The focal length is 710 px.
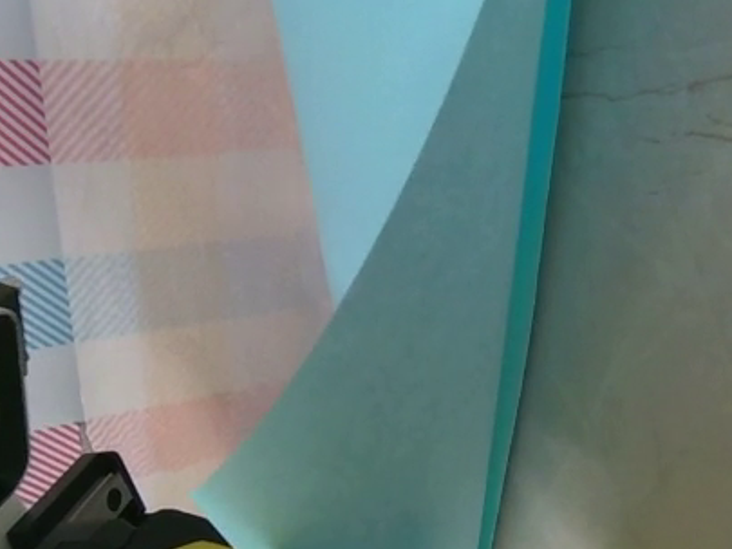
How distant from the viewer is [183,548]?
0.472ft

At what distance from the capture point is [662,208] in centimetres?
8.0

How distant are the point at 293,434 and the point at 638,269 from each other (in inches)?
1.81

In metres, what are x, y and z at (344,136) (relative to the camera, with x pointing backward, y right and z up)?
(-0.133, -0.004, 0.025)

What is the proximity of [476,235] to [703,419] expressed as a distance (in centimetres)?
3.3

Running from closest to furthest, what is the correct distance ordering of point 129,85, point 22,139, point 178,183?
point 178,183 → point 129,85 → point 22,139

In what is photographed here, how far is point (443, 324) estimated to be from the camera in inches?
3.36

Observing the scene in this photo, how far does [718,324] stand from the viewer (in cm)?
7.5

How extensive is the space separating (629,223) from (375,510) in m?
0.048

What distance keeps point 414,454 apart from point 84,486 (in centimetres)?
11.8

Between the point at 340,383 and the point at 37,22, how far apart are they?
52.4cm

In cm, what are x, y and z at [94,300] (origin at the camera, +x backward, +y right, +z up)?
(-47.8, -18.3, -1.8)

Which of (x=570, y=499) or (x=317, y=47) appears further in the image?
(x=317, y=47)

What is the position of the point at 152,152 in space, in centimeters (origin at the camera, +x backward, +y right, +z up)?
(-27.9, -8.3, 4.7)

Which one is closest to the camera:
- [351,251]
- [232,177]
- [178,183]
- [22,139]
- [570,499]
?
[570,499]

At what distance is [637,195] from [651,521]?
0.040m

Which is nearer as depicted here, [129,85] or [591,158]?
[591,158]

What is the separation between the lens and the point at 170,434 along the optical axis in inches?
12.79

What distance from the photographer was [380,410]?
8.7 cm

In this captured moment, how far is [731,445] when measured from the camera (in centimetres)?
7.5

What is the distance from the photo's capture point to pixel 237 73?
7.37 inches

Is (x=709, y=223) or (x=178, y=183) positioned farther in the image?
(x=178, y=183)

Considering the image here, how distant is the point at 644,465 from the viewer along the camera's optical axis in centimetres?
8.5
